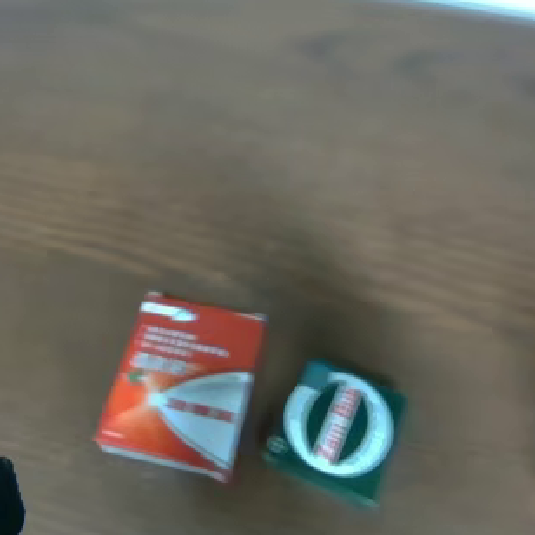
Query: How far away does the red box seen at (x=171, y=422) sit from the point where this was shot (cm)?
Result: Approximately 29.3 cm
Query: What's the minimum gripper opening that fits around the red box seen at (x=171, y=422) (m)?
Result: Approximately 0.071 m
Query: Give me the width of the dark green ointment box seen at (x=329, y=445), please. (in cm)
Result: Approximately 6.0 cm
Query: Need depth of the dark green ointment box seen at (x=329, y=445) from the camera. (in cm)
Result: Approximately 29.7 cm
